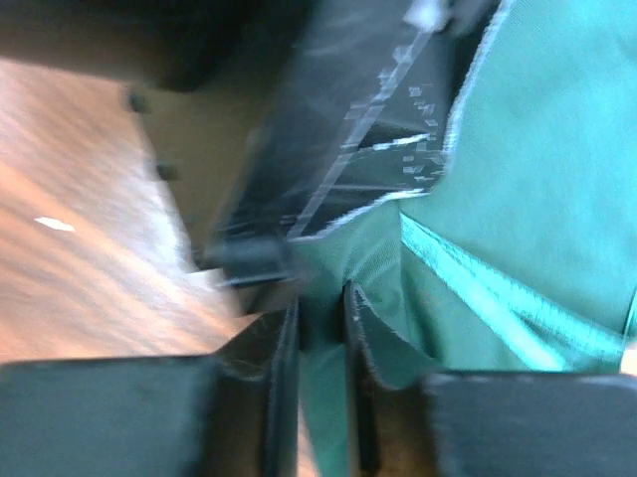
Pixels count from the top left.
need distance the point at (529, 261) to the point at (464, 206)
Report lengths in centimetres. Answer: I get 3.8 centimetres.
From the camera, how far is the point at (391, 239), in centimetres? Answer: Looks like 14.5 centimetres.
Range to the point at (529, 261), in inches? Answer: Close to 6.2 inches.
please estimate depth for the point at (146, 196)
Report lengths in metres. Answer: It's about 0.135 metres away.
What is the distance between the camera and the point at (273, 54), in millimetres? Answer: 38 millimetres, roughly.
